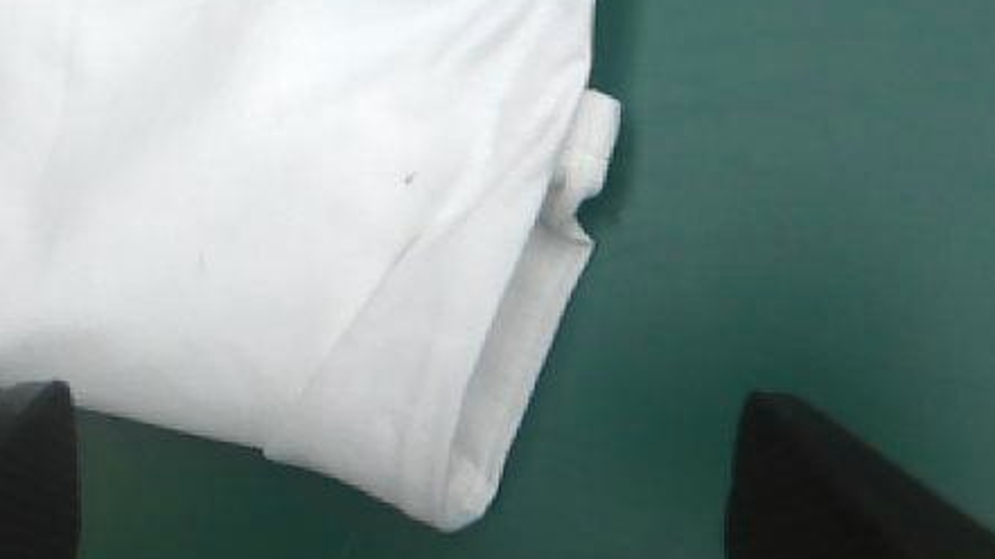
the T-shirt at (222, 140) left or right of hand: left
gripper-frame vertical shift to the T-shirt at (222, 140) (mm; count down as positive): 21
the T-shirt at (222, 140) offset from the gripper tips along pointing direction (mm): 169
